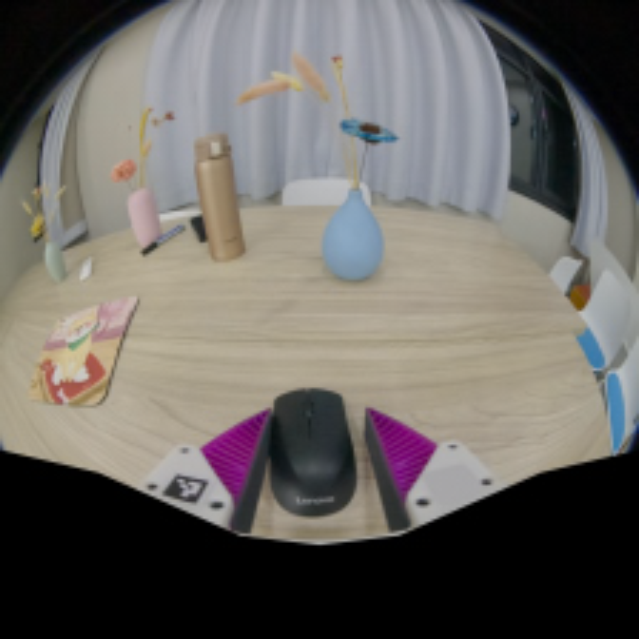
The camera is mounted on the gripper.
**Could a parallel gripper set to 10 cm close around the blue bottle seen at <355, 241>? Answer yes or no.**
yes

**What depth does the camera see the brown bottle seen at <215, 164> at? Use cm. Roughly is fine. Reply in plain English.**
Somewhere near 29 cm.

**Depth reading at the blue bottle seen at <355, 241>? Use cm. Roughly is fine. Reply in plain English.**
Roughly 30 cm from the viewpoint.

